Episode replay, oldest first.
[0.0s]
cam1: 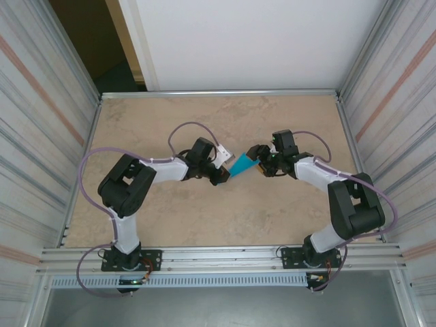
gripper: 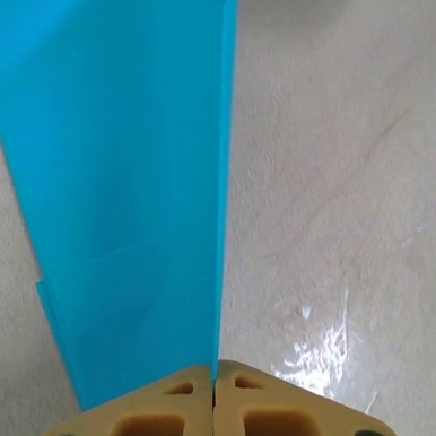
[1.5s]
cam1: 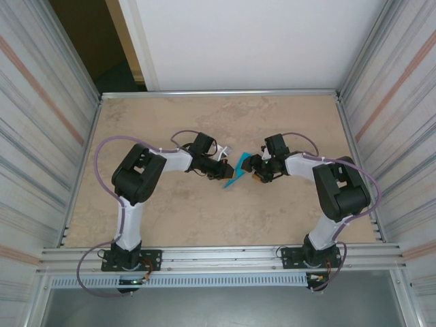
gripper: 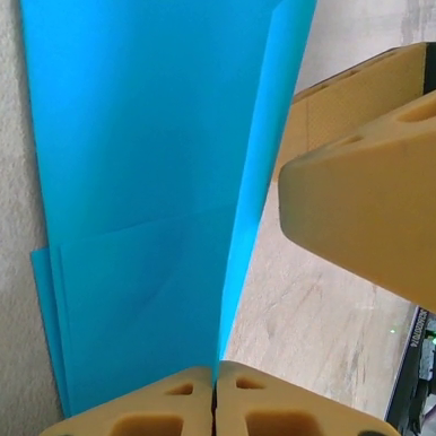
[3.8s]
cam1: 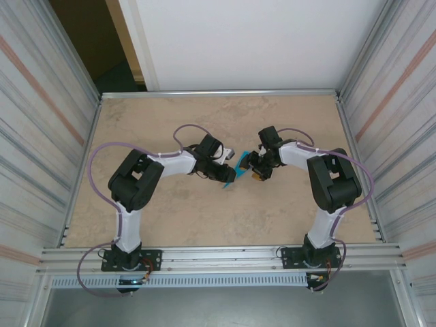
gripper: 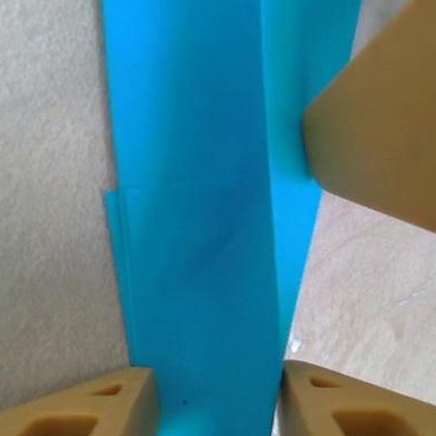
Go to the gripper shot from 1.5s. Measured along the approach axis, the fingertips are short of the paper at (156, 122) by 2.5cm.
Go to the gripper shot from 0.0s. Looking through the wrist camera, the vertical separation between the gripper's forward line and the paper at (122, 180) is 2.7cm up.
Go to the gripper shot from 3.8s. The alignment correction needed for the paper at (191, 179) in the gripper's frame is 0.4cm left and 4.0cm up.
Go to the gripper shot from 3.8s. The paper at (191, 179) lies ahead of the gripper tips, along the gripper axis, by 1.4cm.
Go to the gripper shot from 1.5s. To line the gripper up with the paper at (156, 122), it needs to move 1.2cm left.
